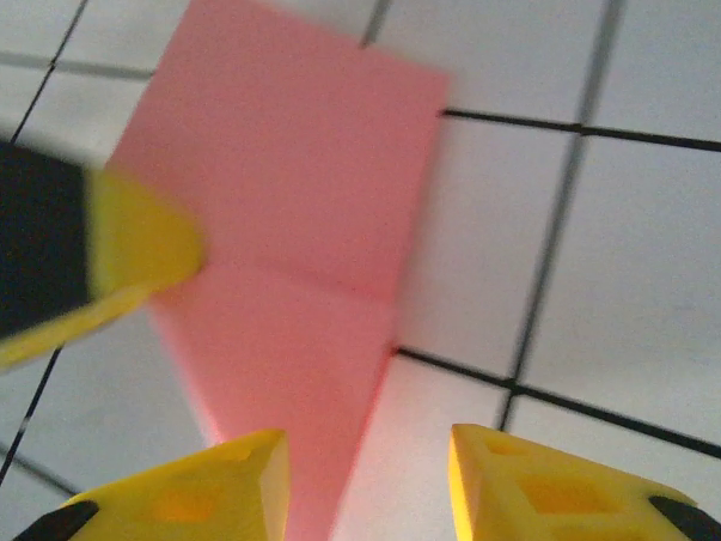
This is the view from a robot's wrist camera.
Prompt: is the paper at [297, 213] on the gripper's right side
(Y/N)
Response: N

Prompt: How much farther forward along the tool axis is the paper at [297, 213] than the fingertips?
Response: 9.4 centimeters

